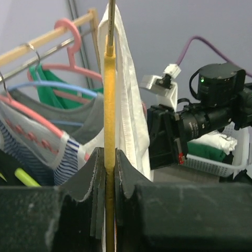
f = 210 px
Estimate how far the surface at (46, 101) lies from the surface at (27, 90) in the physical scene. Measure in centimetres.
About 16.6 centimeters

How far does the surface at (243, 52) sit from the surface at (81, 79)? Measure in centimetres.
About 70.2 centimeters

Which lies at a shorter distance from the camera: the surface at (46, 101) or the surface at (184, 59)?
The surface at (46, 101)

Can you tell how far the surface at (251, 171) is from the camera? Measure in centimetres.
About 61.5 centimeters

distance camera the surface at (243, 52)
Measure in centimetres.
About 71.6 centimeters

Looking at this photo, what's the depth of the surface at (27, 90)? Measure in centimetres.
About 75.7 centimeters

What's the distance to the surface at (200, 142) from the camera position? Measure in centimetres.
About 81.0 centimeters

